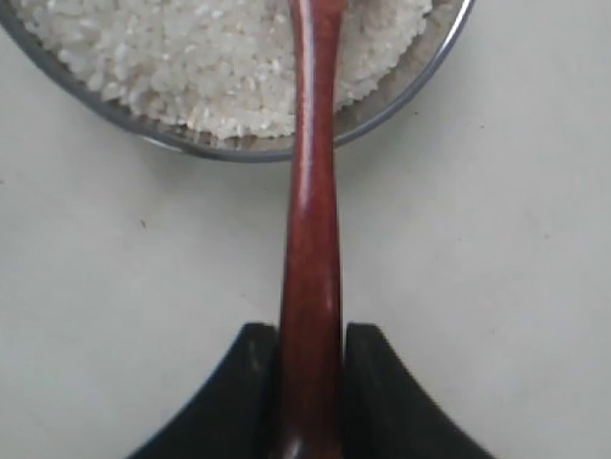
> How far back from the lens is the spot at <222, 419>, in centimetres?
8.3
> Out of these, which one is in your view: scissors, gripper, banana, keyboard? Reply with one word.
Gripper
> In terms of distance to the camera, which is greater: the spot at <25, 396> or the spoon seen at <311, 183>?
spot at <25, 396>
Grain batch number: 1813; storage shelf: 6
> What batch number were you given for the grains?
Batch number 1813
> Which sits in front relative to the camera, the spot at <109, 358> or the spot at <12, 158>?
spot at <12, 158>
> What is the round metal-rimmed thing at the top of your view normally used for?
It's normally used for holding food or other loose contents.
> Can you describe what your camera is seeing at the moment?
I'm looking down at a pale surface with a metal-rimmed round container of white grains at the top of the view. A glossy reddish-brown handle runs down the middle, reaching over the container's rim. Two dark, blurry gripper fingers are at the bottom, on either side of the handle.
